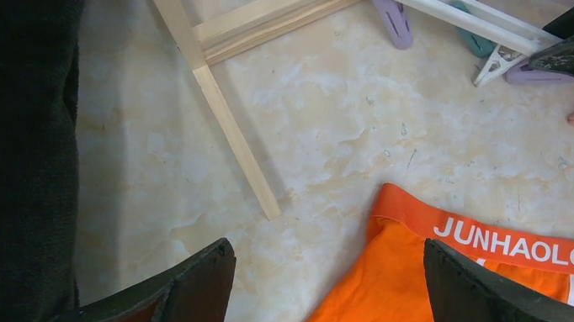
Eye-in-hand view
Prompt: For alignment with the gripper, which side of the frame should the purple clip at (402, 38) be shifted toward?
Response: Left.

Prompt: Does a forward move of 0.1 meters take the gripper's fingertips past the purple clip at (402, 38)? Answer yes or no.
Response: No.

